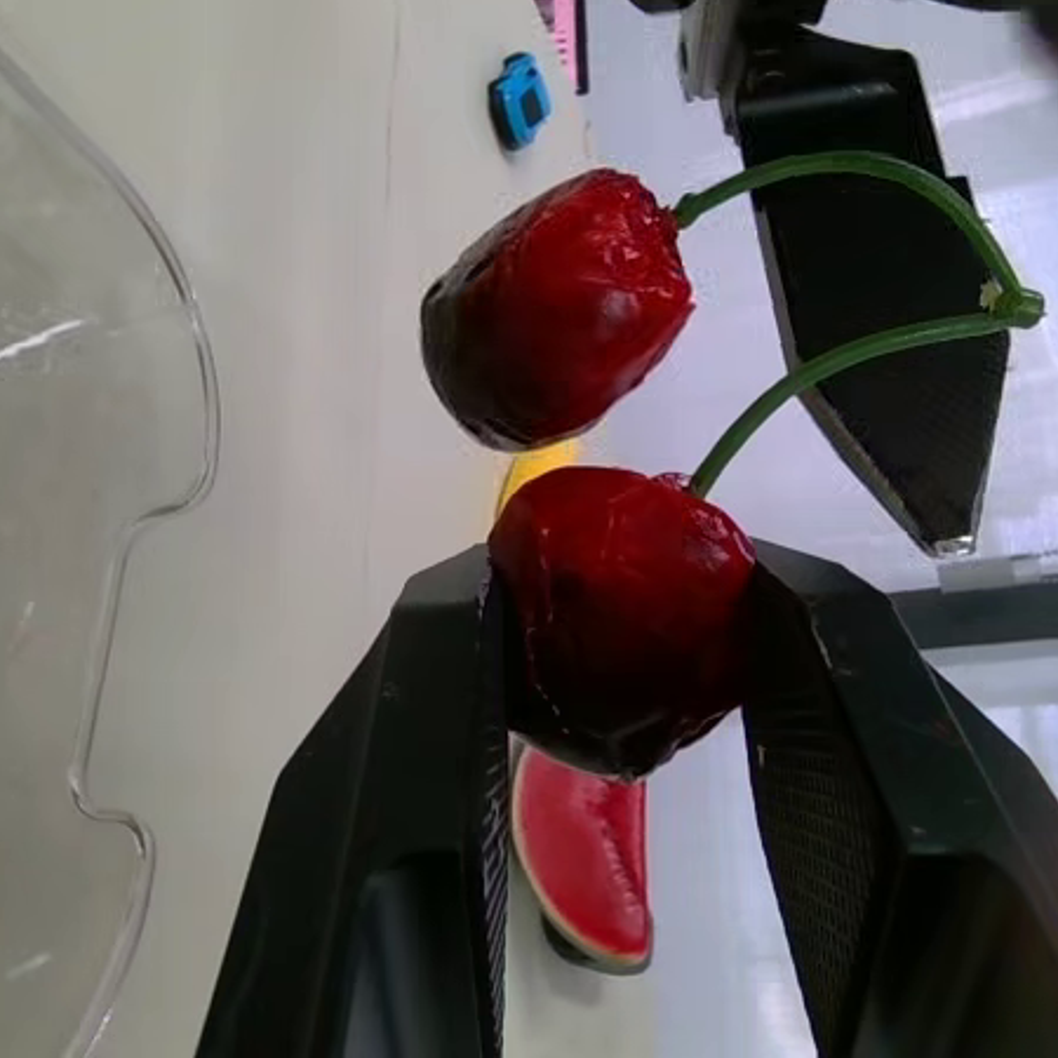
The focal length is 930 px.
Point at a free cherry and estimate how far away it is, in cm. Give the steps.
Position in the image: (556, 313)
Edges: (447, 411), (670, 212)
Span in the image = √((670 - 447)² + (411 - 212)²) = 299 px
Real span ≈ 3.0 cm
Distance = focal length · real span / span in the image = 930 · 3.0 / 299 = 9.3 cm
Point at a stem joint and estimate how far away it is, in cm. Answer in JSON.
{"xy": [1026, 306], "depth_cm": 11.8}
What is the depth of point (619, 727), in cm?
8.6
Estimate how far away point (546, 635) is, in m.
0.086
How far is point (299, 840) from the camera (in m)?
0.062
